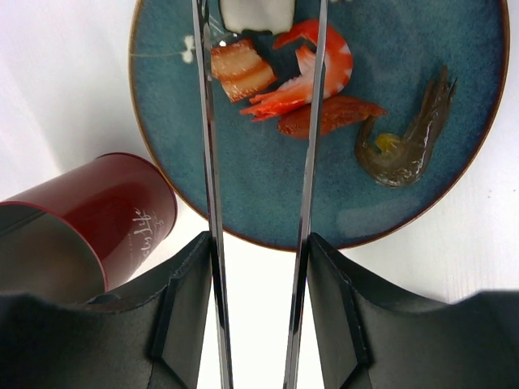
What's the remaining forward stroke to the blue-grey plate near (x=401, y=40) (cm)? Round it. Answer: 10
Does the direction the gripper faces take it within 4 cm of the blue-grey plate? Return a boolean. Answer: false
Give the distance from the end effector fingertips to the orange shrimp near (x=293, y=95). (in cm) Round it. Answer: 10
is the gripper right of the grey-brown shrimp near (x=401, y=162)
Return a boolean. Answer: false
How far does the hand need to go straight ahead to be even with the grey-brown shrimp near (x=401, y=162) (cm)? Round it. Answer: 6
